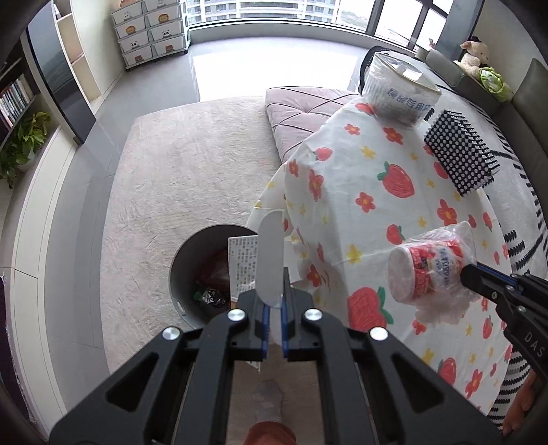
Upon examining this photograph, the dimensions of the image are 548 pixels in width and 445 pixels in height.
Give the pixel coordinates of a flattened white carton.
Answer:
[252, 264]

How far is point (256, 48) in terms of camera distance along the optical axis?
1.461 meters

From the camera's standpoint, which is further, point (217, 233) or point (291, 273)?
point (291, 273)

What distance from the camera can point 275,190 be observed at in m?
0.670

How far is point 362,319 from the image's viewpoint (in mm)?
239

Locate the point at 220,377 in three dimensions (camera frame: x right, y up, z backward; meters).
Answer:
(-0.016, -0.044, -0.047)

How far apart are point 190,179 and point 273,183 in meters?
0.348

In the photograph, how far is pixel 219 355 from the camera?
0.056m

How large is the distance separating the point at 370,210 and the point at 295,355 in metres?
0.287

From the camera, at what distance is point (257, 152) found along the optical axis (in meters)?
0.843

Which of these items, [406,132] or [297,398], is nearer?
[406,132]

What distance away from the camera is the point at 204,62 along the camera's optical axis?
1.290 meters

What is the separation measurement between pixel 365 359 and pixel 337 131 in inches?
15.76

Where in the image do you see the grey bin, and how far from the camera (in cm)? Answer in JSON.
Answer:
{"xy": [187, 264], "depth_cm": 43.3}

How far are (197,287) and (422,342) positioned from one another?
50.2 centimetres

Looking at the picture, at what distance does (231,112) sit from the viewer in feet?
3.130

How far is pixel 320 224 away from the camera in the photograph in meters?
0.338

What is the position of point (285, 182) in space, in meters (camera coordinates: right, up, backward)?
(0.022, 0.088, -0.453)

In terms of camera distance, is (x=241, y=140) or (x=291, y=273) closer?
(x=291, y=273)
